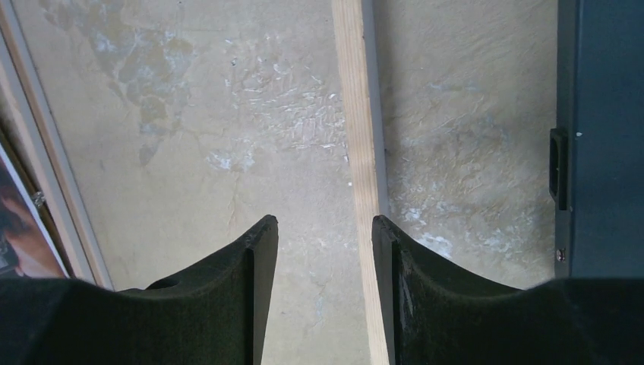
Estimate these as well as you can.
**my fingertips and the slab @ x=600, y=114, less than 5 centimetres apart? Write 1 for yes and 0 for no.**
0

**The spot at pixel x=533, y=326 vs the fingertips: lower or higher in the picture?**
lower

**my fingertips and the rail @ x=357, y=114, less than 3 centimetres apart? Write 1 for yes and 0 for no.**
0

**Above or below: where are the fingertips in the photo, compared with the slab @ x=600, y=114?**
below

